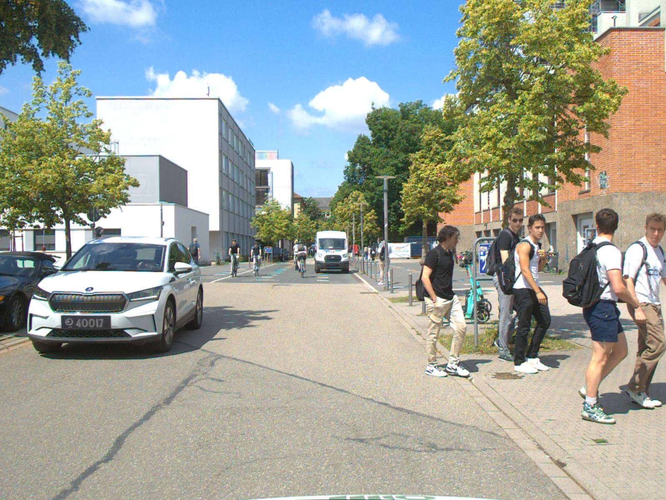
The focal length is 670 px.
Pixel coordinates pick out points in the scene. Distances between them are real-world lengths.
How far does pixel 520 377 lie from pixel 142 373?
15.0 ft

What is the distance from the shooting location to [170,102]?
223 feet

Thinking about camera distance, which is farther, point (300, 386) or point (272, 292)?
point (272, 292)

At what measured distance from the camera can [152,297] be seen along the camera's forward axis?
950cm

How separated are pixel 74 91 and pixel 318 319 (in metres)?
21.0

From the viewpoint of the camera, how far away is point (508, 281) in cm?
818

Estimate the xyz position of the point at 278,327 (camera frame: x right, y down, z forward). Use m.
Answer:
(-1.04, 1.41, 12.82)

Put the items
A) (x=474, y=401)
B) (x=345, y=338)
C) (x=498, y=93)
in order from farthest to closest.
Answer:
(x=345, y=338) → (x=498, y=93) → (x=474, y=401)

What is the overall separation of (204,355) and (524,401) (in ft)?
15.5

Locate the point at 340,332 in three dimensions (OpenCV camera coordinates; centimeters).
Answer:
(13, 143, 1223)

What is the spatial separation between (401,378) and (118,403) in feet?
10.3

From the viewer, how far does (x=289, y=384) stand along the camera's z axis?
751 centimetres

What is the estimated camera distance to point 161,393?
23.4 ft

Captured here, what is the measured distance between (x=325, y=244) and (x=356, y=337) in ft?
98.8

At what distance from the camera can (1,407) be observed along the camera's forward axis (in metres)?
6.52

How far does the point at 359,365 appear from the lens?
880 centimetres

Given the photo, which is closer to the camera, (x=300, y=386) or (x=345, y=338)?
(x=300, y=386)

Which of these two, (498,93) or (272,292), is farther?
(272,292)

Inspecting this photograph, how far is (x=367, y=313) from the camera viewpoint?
15.5m

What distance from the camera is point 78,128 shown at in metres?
29.9

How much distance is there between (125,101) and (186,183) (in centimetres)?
1322

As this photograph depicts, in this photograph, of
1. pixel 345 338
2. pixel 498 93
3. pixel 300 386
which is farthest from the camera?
pixel 345 338

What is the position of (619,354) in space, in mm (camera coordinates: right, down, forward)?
(2575, 895, 5998)
